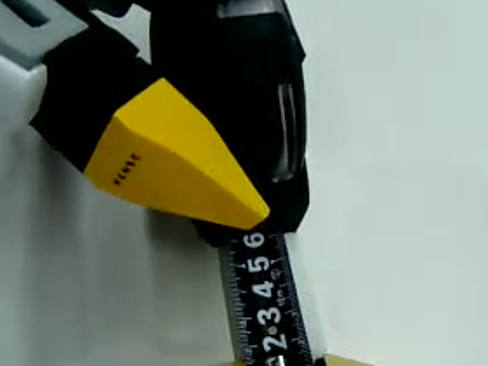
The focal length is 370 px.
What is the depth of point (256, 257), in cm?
12.4
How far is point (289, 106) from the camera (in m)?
0.101
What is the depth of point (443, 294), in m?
0.136
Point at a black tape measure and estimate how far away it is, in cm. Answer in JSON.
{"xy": [263, 300], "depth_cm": 11.6}
